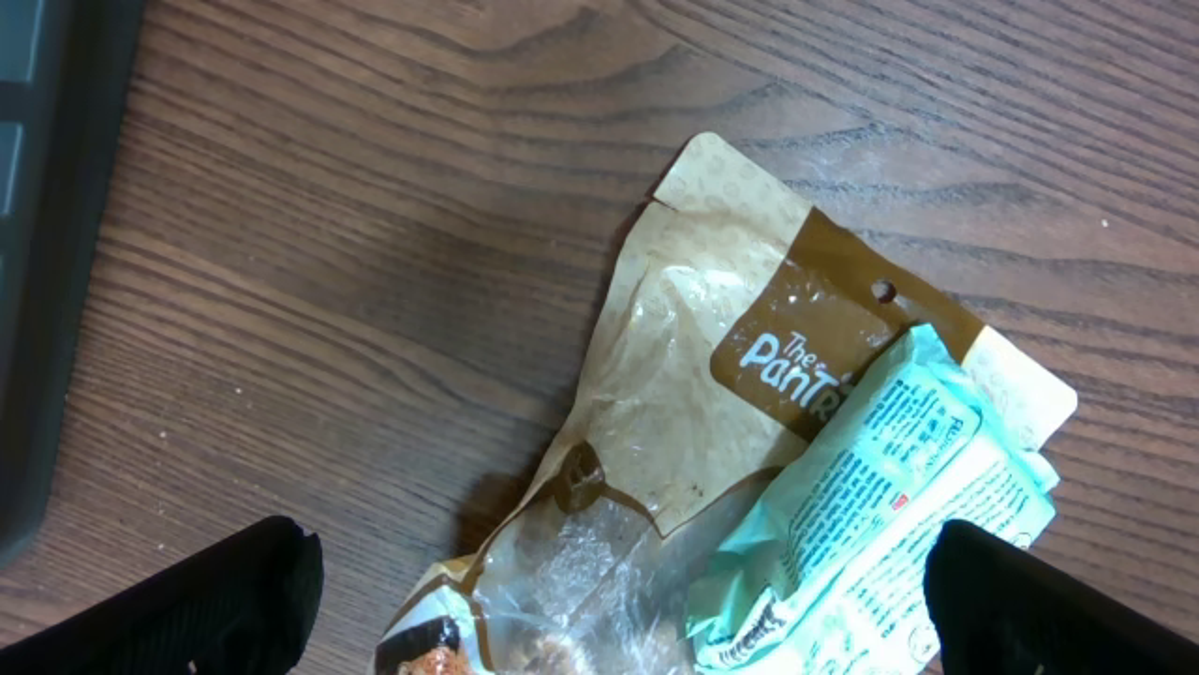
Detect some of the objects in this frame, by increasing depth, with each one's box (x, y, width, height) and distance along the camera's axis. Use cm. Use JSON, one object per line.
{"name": "teal plastic packet", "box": [686, 324, 372, 351], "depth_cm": 17.2}
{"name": "brown snack bag", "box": [388, 133, 689, 540], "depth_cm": 18.3}

